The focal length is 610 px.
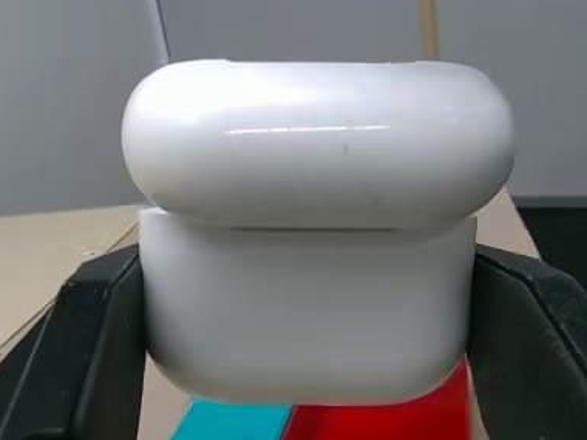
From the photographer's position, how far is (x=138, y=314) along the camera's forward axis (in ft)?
0.285

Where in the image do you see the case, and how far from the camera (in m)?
[320,221], 0.077 m

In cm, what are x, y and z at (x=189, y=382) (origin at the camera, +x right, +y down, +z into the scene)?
(-1.6, 2.4, 9.0)

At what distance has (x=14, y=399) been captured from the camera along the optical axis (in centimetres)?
6.0

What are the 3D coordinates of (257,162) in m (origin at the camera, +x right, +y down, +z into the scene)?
(-0.004, -0.007, 0.072)

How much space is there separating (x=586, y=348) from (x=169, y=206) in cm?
5.0

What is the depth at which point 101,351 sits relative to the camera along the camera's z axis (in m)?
0.067

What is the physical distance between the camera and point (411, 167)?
73mm

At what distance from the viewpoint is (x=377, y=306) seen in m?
0.085

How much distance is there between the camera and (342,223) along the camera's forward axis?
0.078 meters

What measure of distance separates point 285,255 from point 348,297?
0.011 metres

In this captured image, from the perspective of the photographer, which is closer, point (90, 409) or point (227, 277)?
point (90, 409)

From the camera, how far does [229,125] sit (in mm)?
71

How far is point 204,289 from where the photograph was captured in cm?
8.5

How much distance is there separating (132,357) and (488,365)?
51mm

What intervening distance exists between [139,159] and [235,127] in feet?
0.042

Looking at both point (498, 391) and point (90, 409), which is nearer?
point (90, 409)
